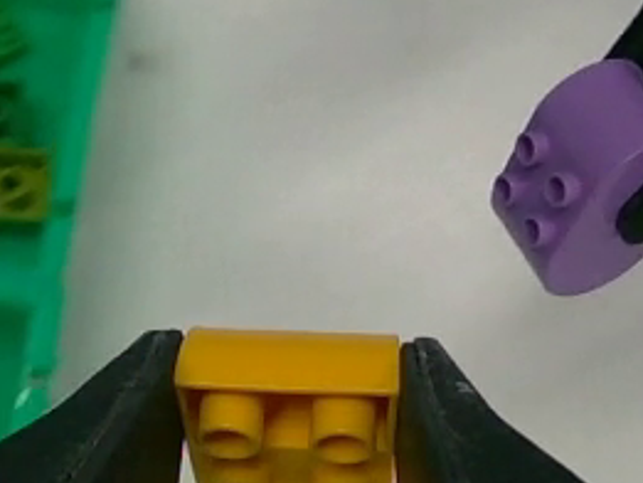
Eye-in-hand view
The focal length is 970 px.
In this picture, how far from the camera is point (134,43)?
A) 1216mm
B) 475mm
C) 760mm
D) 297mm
B)
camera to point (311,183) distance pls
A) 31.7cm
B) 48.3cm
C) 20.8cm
B)
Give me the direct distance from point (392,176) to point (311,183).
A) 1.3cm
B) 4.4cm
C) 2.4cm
B)
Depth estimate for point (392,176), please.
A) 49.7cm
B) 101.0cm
A)
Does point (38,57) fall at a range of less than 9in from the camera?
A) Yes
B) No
B)
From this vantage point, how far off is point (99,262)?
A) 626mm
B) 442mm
B)
